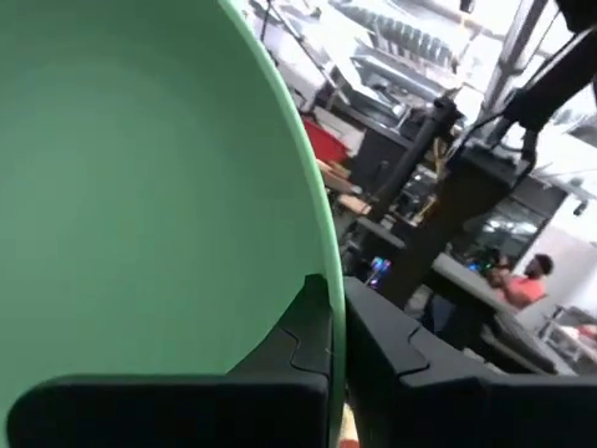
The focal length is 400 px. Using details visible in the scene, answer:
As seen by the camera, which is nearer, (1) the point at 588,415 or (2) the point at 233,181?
(1) the point at 588,415

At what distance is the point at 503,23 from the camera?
352.8 cm

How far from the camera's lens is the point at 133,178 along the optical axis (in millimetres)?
139

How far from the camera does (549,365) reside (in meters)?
1.01

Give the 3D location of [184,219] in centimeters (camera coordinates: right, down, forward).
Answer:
(-3.9, -0.1, 13.9)

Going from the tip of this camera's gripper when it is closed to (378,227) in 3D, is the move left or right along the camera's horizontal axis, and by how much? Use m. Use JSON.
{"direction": "right", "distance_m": 0.219}

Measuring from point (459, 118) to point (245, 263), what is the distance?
1.22 metres

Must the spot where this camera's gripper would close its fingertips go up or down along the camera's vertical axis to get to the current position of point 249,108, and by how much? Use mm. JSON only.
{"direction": "up", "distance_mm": 53}

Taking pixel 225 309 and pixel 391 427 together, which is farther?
pixel 225 309

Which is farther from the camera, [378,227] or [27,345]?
[378,227]

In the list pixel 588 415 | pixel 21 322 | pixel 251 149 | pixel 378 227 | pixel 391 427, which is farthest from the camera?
pixel 378 227

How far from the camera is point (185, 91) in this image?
0.411 ft

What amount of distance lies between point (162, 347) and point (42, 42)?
11.0cm

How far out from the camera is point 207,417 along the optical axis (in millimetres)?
35

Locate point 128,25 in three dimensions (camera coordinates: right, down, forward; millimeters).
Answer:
(-51, -60, 121)

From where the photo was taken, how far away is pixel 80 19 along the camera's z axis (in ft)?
0.41

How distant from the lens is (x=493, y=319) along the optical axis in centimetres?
109.9

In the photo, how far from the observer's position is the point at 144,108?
13.2 cm

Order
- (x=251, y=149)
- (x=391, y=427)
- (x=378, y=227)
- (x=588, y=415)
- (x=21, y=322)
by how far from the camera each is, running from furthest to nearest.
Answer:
1. (x=378, y=227)
2. (x=21, y=322)
3. (x=251, y=149)
4. (x=391, y=427)
5. (x=588, y=415)

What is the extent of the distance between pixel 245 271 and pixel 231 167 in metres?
0.03

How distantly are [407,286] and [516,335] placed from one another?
0.73 m

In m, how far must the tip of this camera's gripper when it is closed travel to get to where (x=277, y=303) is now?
0.02

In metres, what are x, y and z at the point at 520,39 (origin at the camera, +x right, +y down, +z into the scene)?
(1.625, -1.352, 2.939)

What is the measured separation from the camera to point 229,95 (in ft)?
0.38

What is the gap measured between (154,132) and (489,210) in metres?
0.45

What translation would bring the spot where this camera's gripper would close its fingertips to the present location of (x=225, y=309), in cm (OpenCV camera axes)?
(-3.5, 0.9, 2.9)

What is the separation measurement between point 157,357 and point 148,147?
76 mm
